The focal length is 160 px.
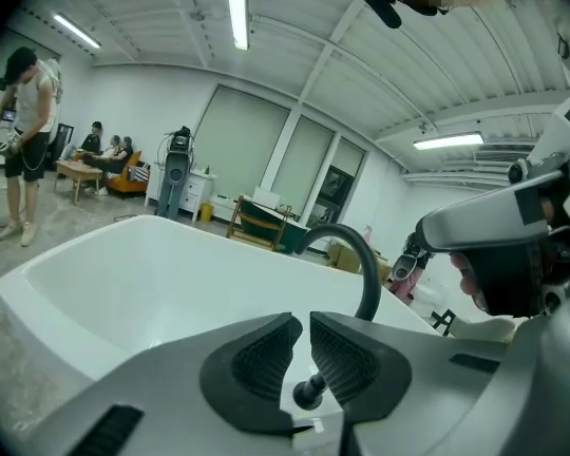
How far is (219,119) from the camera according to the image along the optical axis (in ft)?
8.739

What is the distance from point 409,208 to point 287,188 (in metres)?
2.929

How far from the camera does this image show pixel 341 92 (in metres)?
2.093

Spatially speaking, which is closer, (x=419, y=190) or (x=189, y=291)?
(x=189, y=291)

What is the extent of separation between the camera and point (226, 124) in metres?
2.709

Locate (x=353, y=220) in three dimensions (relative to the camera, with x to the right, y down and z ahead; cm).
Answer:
(150.7, -18.9, 334.9)

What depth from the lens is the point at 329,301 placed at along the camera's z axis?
3.023 feet

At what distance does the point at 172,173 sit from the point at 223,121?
154.6 centimetres

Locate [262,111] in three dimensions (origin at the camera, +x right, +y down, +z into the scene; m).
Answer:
(-0.472, -2.263, 2.747)

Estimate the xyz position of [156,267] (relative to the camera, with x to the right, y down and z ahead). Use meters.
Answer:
(-0.651, 0.189, 0.685)

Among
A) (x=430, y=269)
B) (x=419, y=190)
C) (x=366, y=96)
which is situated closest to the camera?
(x=366, y=96)

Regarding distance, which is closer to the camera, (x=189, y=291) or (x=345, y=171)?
(x=189, y=291)

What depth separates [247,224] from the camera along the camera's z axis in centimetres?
238.6

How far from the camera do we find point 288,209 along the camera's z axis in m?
2.140

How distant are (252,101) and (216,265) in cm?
325.1

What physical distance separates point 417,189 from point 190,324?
181.24 inches

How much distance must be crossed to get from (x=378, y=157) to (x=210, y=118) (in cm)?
356.5

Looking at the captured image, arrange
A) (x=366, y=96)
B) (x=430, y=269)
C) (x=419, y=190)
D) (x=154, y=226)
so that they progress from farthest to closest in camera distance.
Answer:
(x=419, y=190), (x=430, y=269), (x=366, y=96), (x=154, y=226)

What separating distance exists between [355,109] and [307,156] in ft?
4.175

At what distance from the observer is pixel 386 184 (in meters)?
3.268

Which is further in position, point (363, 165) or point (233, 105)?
point (363, 165)

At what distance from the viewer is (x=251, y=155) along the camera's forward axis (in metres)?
2.947

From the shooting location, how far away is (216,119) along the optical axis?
104.54 inches
